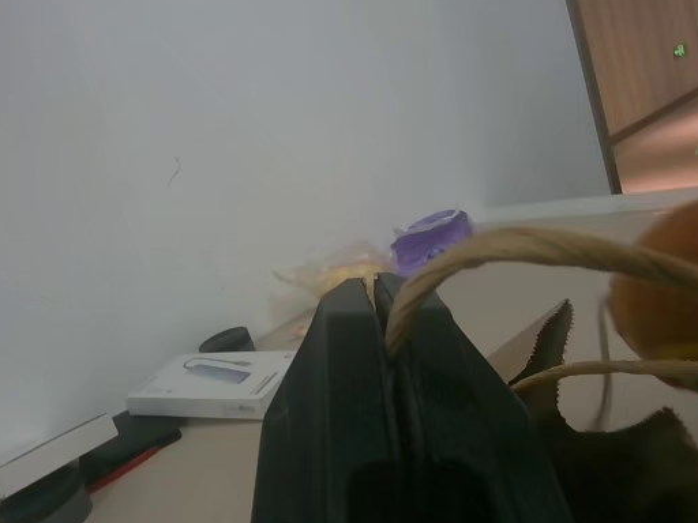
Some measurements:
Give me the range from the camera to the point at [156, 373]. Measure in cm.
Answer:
58.5 cm
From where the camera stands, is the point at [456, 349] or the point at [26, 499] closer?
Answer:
The point at [456, 349]
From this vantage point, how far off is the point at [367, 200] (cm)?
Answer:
83.3 cm
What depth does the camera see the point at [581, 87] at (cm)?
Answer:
116.3 cm
